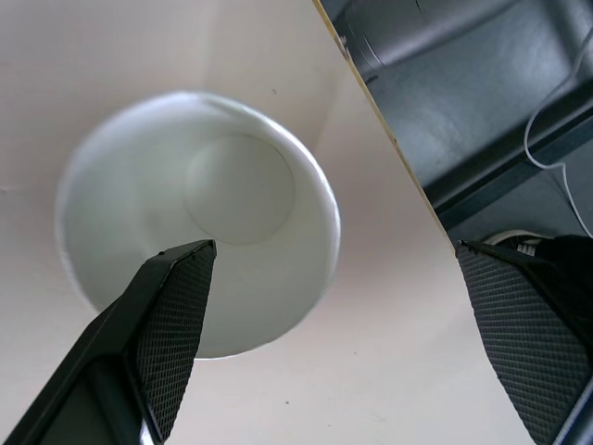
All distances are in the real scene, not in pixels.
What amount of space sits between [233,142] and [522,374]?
142 mm

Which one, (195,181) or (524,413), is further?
(195,181)

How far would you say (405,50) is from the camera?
1.127 feet

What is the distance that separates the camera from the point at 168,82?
6.51 inches

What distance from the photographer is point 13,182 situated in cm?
17.8

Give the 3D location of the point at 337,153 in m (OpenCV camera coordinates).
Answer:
(0.020, -0.035, 0.180)

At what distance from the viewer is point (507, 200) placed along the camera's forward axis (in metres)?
0.971

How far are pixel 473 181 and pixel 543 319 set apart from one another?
962mm

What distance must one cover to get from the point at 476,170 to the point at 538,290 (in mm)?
950

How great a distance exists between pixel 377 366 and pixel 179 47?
205 mm

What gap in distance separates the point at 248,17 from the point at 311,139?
0.200ft

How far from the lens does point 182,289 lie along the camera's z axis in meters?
0.078

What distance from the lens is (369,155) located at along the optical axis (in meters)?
0.181

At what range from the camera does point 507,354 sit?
0.261 feet

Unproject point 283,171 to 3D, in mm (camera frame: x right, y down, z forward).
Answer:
(-7, -26, 177)

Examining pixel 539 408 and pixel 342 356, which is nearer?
pixel 539 408

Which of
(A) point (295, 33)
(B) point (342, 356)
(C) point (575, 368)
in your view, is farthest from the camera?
(B) point (342, 356)

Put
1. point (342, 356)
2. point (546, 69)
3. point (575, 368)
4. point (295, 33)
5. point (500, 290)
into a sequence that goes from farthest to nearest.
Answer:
point (546, 69), point (342, 356), point (295, 33), point (500, 290), point (575, 368)

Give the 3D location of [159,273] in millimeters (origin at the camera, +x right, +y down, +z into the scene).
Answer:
(-27, 10, 72)

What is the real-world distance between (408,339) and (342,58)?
6.28 inches

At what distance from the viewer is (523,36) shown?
819 mm

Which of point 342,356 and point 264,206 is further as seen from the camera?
point 342,356

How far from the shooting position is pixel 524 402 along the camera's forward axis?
7.4cm
